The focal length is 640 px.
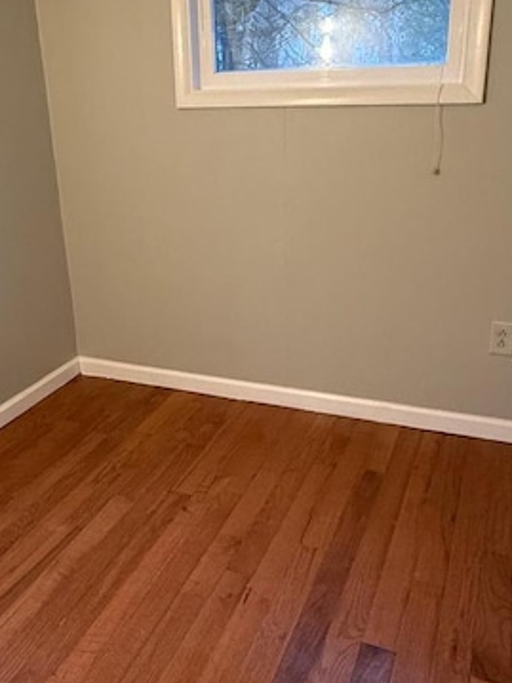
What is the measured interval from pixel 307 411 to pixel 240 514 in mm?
697

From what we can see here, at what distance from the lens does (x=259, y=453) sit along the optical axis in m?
2.42

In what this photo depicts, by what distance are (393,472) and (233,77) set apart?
1564mm

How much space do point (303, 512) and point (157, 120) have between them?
61.4 inches

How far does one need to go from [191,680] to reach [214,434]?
1074 mm

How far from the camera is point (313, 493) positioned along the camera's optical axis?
2196 millimetres

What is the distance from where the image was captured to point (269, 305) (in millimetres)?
2593

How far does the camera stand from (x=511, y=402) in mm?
2401

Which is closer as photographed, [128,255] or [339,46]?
[339,46]

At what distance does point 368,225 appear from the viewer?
233 cm

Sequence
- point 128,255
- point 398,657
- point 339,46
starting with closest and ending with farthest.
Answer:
point 398,657
point 339,46
point 128,255

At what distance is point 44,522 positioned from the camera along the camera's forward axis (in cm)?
207

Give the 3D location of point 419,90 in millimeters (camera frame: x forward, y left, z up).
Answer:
(2084, -532, 841)

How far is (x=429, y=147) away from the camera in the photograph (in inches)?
84.9

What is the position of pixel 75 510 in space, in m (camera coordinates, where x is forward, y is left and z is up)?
(2.12, 0.61, -0.55)

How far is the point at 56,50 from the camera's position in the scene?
96.8 inches

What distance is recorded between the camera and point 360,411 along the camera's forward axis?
2.61m

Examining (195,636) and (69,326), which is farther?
(69,326)

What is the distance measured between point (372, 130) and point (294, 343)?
0.89 meters

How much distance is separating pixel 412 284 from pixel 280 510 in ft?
3.07

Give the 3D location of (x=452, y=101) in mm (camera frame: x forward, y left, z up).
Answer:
(2060, -628, 790)

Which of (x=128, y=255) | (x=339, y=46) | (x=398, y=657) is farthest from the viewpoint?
(x=128, y=255)

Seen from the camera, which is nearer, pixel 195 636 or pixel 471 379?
pixel 195 636
